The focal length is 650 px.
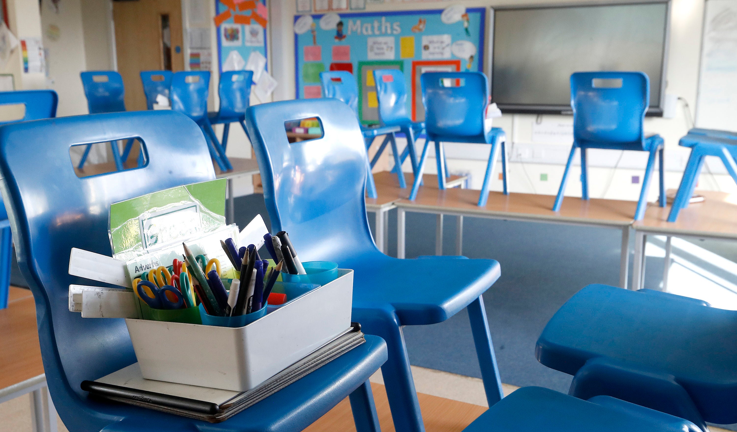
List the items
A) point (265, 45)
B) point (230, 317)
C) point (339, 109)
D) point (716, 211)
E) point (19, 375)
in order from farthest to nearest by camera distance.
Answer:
point (265, 45)
point (716, 211)
point (339, 109)
point (19, 375)
point (230, 317)

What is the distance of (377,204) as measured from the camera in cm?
320

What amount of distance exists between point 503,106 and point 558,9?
0.97 metres

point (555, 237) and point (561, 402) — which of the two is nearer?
point (561, 402)

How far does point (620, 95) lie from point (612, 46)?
3.02 meters

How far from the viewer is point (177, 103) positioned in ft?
14.3

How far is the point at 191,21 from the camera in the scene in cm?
648

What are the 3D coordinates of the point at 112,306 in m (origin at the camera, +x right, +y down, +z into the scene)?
(-0.29, 0.10, 0.73)

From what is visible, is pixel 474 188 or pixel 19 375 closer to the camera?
pixel 19 375

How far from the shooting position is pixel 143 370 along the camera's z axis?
2.48 feet

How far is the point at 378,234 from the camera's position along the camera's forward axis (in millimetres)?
3319

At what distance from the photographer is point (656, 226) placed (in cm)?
272

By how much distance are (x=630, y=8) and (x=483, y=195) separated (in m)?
3.23

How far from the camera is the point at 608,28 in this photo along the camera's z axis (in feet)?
18.3

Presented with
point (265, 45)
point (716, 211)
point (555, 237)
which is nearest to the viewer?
point (716, 211)

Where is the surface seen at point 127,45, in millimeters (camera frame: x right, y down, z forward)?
(-2616, -1848, 6991)

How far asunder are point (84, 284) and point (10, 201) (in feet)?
0.43

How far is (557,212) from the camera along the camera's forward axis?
2.97m

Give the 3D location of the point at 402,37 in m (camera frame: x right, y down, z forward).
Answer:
(0.34, -1.76, 6.41)

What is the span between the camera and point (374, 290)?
48.5 inches

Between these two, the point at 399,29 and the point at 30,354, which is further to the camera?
the point at 399,29

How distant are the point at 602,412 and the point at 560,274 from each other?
3152 millimetres

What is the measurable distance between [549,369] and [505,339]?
287mm
